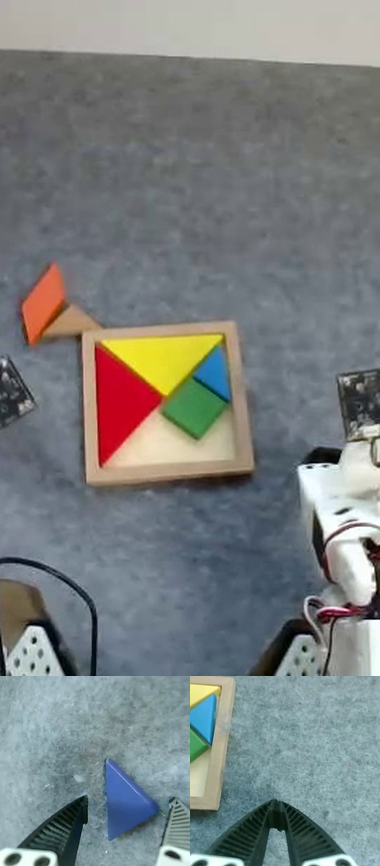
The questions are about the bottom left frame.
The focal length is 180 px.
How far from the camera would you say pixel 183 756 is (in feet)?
0.361

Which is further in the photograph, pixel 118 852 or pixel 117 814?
pixel 118 852

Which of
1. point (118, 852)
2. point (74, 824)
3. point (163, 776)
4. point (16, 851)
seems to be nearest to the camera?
point (16, 851)

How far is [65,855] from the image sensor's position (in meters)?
0.084

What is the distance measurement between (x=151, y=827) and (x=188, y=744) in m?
0.065

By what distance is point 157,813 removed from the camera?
127 millimetres

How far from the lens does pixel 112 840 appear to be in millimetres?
152

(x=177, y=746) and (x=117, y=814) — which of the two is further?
(x=117, y=814)

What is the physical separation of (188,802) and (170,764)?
2.7 centimetres

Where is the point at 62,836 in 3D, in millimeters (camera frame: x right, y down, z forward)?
(-16, 32, 89)

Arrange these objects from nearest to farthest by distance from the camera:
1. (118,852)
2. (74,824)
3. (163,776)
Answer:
1. (74,824)
2. (163,776)
3. (118,852)

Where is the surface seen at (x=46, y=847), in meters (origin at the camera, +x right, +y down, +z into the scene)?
(-0.022, 0.035, 0.082)

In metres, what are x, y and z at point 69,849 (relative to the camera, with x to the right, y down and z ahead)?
(-0.013, 0.039, 0.089)

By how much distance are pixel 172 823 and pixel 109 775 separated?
0.052 meters

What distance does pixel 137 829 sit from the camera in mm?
138

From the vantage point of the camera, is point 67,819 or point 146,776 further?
point 146,776

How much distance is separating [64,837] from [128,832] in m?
0.070

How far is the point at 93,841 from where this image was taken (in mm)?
161

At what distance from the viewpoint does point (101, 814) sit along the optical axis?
0.488 feet

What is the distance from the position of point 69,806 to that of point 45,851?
37 mm

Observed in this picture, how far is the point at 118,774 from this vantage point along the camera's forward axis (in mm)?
123

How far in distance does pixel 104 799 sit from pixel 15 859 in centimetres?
8.1

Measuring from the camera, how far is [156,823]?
0.130 meters
